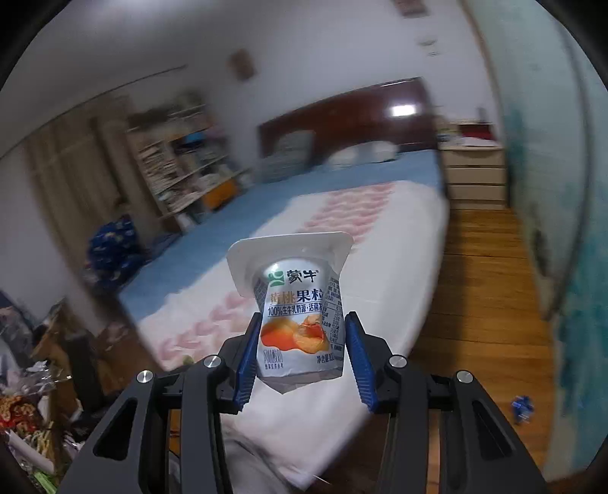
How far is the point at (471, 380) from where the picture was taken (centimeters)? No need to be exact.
Around 6cm.
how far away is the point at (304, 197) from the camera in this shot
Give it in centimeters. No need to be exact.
Around 135cm.
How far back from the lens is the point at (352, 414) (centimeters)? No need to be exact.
Around 31cm.
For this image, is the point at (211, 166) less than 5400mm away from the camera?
Yes.
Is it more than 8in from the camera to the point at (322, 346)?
No.
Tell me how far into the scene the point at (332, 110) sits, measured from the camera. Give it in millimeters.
Around 1799mm.
